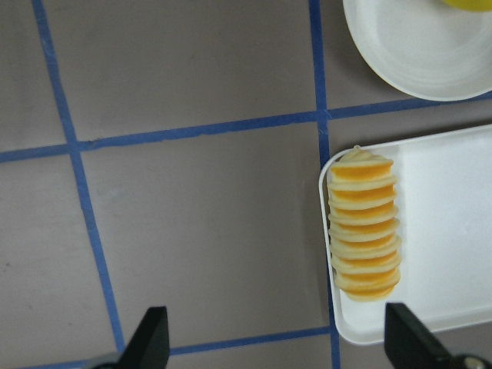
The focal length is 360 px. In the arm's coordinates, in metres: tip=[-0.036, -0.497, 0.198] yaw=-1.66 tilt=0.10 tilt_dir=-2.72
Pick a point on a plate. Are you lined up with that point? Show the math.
Plate: at (427, 46)
Where the gripper would land: (250, 203)
Error right in the picture ~ 0.167 m
Error up in the picture ~ 0.144 m
Picture right, in the arm's axes = (cos(yaw), sin(yaw)) = (cos(-1.66), sin(-1.66)) = (-0.089, -0.996)
Picture up, in the arm's axes = (-sin(yaw), cos(yaw)) = (0.996, -0.089)
Move = error right * picture right + error up * picture up = 0.167 * (-0.089, -0.996) + 0.144 * (0.996, -0.089) = (0.129, -0.179) m
Goal = tip + move = (-0.036, -0.497) + (0.129, -0.179) = (0.093, -0.676) m
Length of the move = sqrt(0.129**2 + (-0.179)**2) = 0.221 m
Lined up (within 0.02 m)? 0.221 >= 0.02, so no
